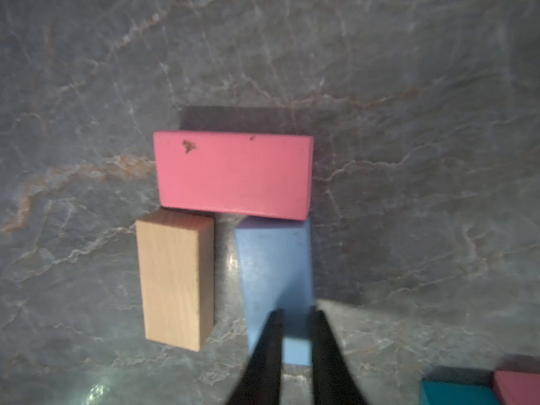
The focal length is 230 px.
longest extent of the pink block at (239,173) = 61 mm.
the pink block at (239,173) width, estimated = 28 mm.
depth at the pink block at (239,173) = 85 mm.
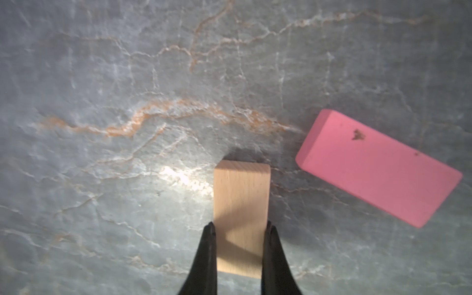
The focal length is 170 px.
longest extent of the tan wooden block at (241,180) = 59 mm.
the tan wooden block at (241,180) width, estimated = 28 mm.
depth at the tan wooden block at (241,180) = 84 mm.
